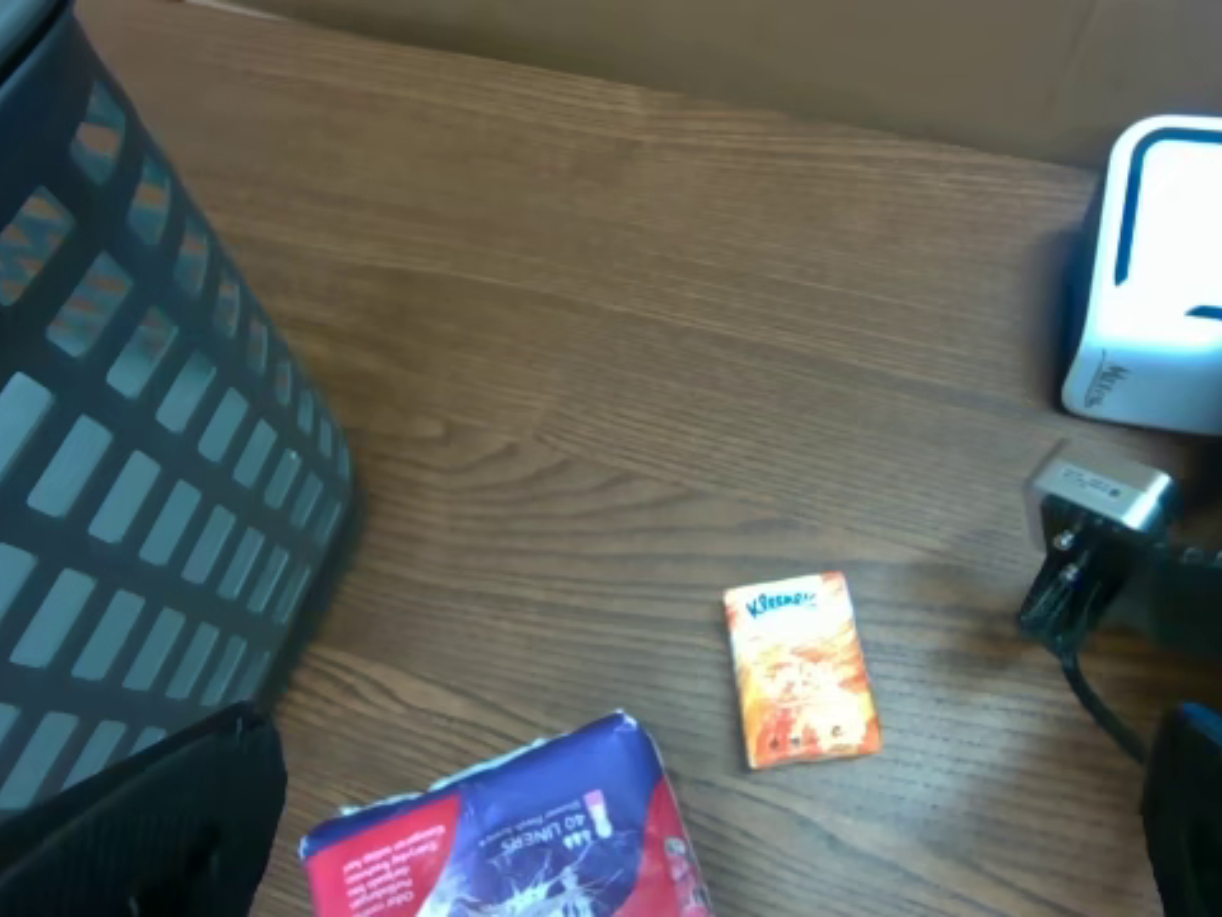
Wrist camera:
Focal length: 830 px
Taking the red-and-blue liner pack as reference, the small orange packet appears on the right side in the photo.
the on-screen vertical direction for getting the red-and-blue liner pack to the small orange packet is up
